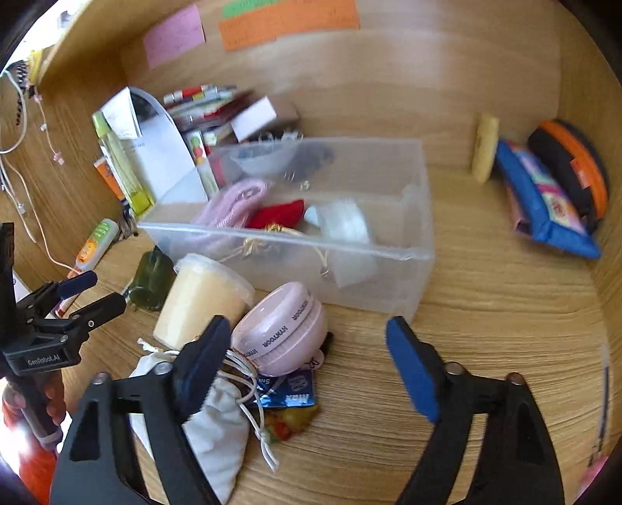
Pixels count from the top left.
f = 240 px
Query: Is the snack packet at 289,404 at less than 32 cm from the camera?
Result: Yes.
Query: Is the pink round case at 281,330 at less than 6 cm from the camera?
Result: No.
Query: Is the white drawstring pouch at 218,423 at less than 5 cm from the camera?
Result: No.
